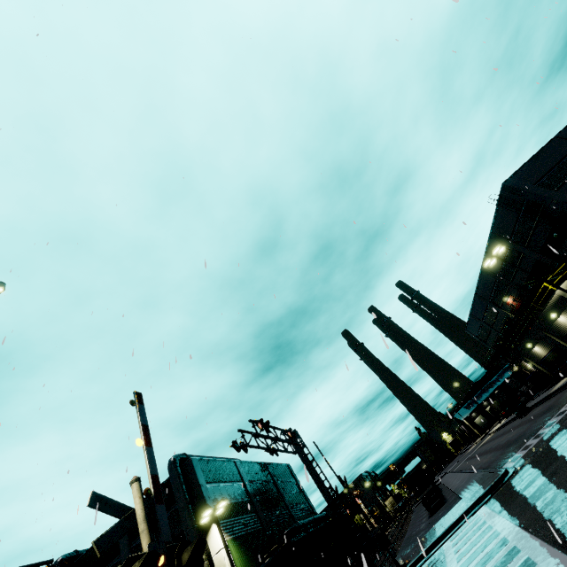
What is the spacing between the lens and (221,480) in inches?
1127

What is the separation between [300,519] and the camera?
36.2 metres

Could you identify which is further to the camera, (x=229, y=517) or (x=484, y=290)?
(x=484, y=290)

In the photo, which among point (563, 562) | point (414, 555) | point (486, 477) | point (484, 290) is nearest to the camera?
point (563, 562)

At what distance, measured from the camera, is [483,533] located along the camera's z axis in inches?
428

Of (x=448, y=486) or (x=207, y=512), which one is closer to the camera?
(x=207, y=512)

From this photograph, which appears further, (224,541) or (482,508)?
(224,541)

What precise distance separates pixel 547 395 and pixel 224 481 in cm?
3484

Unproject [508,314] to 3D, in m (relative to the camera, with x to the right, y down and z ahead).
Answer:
(35.57, 4.82, 44.72)

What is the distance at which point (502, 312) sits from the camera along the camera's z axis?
45.7 metres

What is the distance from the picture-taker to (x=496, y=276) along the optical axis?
4091 cm

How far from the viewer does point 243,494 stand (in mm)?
30094

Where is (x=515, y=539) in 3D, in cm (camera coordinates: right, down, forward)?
(669, 741, 819)

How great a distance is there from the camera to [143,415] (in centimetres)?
730

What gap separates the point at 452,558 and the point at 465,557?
161 centimetres

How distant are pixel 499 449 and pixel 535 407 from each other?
9.67 m

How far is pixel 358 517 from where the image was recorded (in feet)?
124

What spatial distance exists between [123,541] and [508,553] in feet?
102

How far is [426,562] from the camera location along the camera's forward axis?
14.2m

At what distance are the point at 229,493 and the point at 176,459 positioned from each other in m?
6.76

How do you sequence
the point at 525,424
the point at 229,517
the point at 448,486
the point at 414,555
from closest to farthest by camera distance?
1. the point at 414,555
2. the point at 229,517
3. the point at 525,424
4. the point at 448,486

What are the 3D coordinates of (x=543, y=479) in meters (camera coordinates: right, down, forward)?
(9.64, 7.27, 10.51)

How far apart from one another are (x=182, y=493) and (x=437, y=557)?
65.7 feet
